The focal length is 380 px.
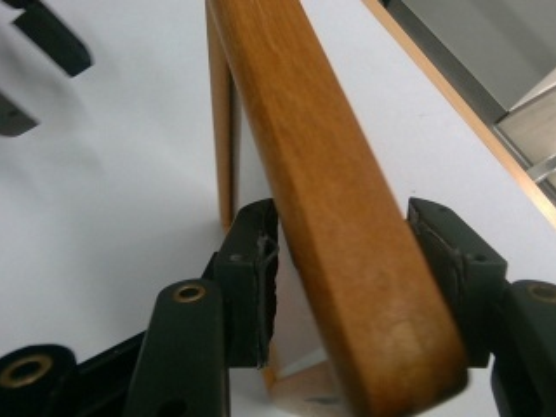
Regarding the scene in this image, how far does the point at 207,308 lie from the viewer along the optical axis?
67 millimetres

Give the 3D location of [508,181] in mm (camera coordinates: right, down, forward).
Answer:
(235, -27, 365)

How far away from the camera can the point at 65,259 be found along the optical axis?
0.705ft

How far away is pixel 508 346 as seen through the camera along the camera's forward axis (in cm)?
6.5

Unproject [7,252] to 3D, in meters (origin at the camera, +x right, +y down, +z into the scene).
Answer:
(-0.141, 0.023, 0.209)

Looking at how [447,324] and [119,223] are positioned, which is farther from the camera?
[119,223]

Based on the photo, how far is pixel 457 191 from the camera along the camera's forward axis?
334 millimetres

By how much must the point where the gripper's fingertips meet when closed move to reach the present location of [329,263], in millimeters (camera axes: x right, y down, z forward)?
(-9, 2, -42)

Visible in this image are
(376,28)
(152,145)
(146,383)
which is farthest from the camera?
(376,28)

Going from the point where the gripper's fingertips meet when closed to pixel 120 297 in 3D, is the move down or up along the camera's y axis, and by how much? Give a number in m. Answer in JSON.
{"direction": "down", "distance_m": 0.040}

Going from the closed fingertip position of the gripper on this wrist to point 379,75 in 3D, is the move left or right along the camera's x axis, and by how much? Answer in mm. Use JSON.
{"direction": "right", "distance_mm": 87}

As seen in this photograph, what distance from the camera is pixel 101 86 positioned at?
276mm

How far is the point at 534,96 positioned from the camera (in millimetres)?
1666

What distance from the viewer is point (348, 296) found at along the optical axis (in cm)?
6.6

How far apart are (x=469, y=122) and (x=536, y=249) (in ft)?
0.526

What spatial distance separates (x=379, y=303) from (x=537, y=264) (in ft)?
1.099

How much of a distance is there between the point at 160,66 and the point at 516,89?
1.693 meters

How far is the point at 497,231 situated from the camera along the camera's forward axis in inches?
12.76

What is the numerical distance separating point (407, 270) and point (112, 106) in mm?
257

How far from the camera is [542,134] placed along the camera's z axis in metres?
1.695

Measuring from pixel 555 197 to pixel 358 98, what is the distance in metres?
1.614

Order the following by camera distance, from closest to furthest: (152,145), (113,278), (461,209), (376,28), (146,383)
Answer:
(146,383) → (113,278) → (152,145) → (461,209) → (376,28)

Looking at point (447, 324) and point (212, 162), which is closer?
point (447, 324)

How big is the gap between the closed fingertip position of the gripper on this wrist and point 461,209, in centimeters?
25.9

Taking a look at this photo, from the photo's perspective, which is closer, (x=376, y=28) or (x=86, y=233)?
(x=86, y=233)

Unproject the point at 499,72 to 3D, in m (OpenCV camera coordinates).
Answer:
(0.952, -0.586, 1.537)

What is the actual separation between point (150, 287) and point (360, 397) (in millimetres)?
181
